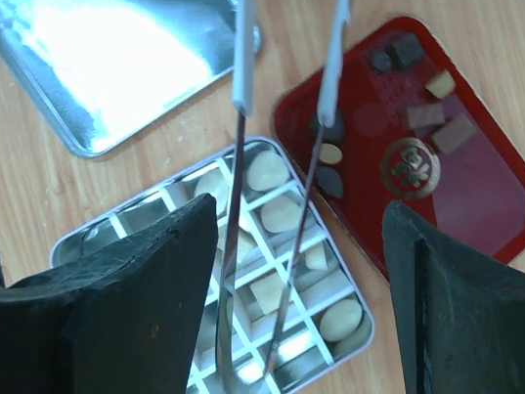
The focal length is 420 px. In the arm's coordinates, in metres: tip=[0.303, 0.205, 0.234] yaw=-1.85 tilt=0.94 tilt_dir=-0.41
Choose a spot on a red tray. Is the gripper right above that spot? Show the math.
Red tray: pixel (488, 207)
Where the gripper would land: (271, 193)
Offset right in the image ~ 0.203 m
Offset up in the image ~ -0.018 m
Image right, in the arm's axes = (cos(yaw), sin(yaw)) = (cos(-1.85), sin(-1.85)) = (-0.276, -0.961)
Image up, in the arm's axes = (-sin(yaw), cos(yaw)) = (0.961, -0.276)
Move = offset right * image right + offset up * image up = 0.203 * (-0.276, -0.961) + (-0.018) * (0.961, -0.276) = (-0.073, -0.190) m
Goal = tip + move = (0.303, 0.205) + (-0.073, -0.190) = (0.230, 0.015) m
Distance to move = sqrt((-0.073)**2 + (-0.190)**2) = 0.204 m
Lined up (within 0.02 m)? 0.204 >= 0.02, so no
